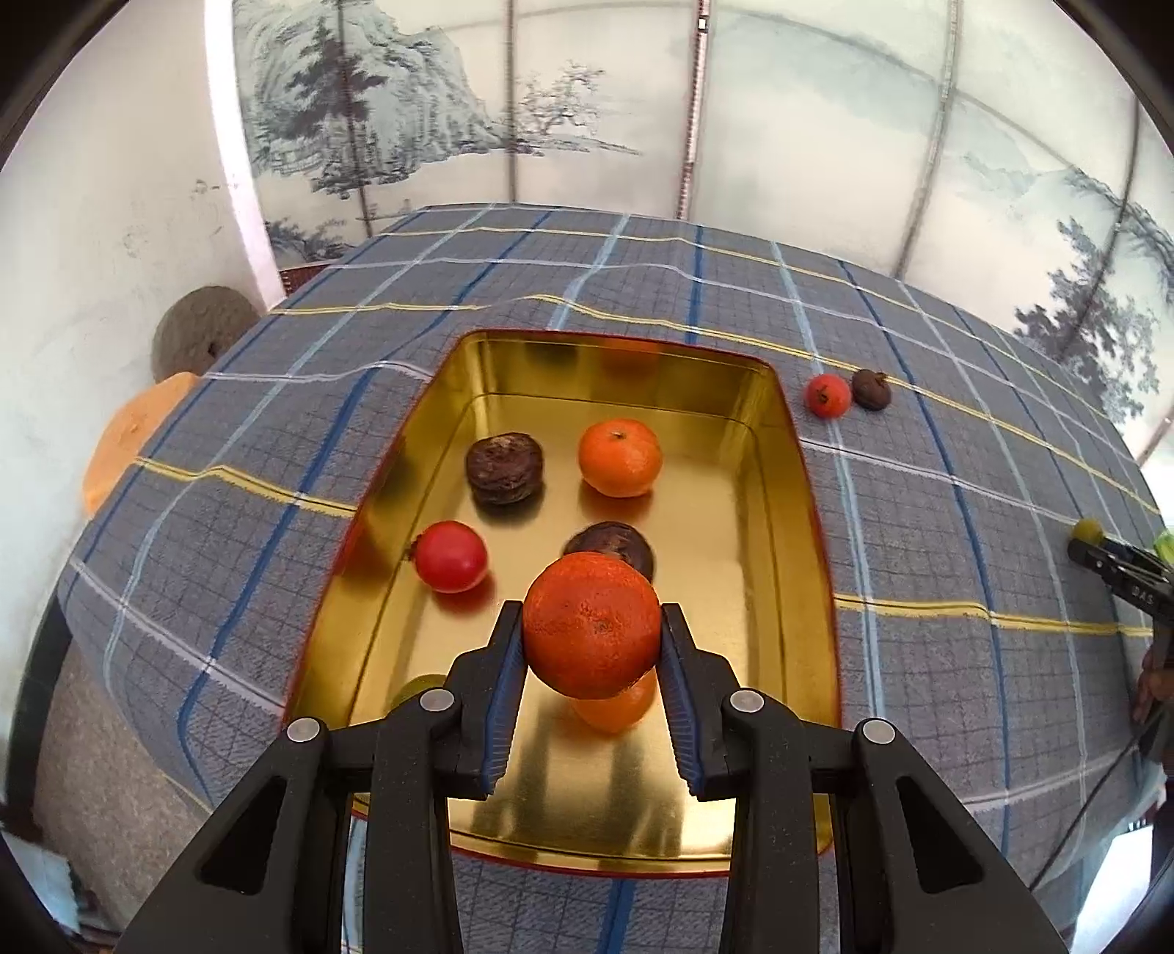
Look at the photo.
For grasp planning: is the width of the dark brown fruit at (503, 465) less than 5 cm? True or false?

True.

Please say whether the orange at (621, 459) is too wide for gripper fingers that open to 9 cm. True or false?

False.

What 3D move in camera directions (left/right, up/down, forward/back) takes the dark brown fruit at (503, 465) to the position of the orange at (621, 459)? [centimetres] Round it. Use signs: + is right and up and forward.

[6, 0, 0]

